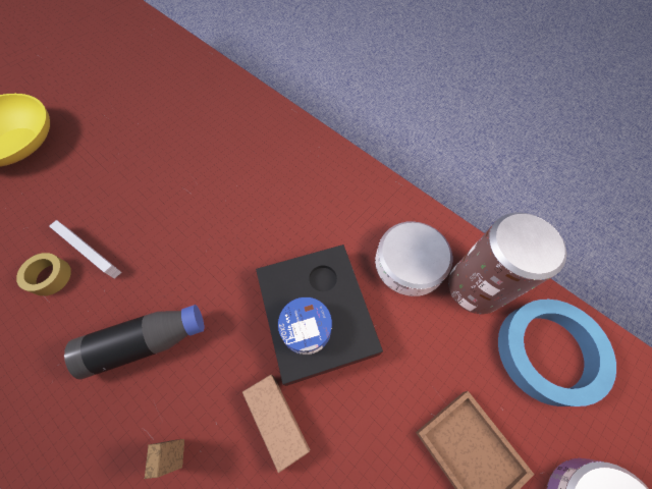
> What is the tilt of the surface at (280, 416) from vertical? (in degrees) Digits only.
90
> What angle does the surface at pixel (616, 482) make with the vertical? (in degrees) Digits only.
90
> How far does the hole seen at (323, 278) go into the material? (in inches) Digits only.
0.3
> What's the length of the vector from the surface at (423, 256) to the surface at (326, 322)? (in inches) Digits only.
5.4
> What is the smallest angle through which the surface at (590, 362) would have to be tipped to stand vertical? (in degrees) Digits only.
0
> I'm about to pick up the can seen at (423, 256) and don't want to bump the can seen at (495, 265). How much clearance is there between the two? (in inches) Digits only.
0.2
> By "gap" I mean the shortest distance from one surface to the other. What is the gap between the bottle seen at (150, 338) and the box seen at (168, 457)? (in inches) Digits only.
3.3
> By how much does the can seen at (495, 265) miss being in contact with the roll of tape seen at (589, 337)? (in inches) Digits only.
0.5
